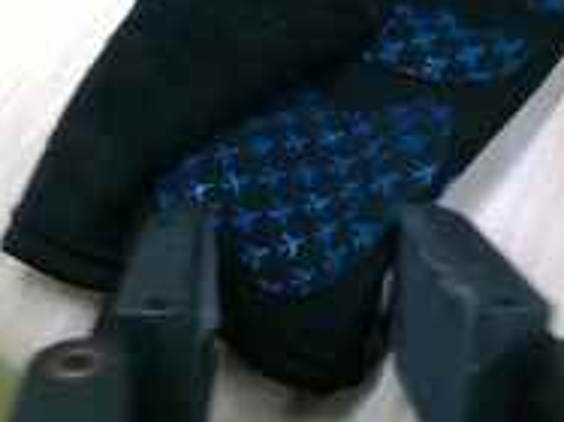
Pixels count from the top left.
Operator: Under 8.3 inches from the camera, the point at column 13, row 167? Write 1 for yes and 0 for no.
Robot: 1
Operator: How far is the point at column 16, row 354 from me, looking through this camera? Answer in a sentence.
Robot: From the lens, the point at column 16, row 354 is about 4.5 inches away.
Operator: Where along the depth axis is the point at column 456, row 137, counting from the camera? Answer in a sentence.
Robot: Measured from the camera, the point at column 456, row 137 is 4.7 inches away.
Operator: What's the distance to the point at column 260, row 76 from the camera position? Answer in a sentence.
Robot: The image puts the point at column 260, row 76 at a depth of 4.9 inches.
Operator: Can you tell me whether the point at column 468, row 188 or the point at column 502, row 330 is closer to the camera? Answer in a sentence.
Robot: Out of the point at column 468, row 188 and the point at column 502, row 330, closest to the camera is the point at column 502, row 330.
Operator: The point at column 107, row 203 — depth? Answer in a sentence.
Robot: The camera sees the point at column 107, row 203 at a depth of 4.5 inches.
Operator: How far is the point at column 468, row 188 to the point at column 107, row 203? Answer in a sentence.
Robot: The distance separating the point at column 468, row 188 and the point at column 107, row 203 is roughly 2.6 inches.
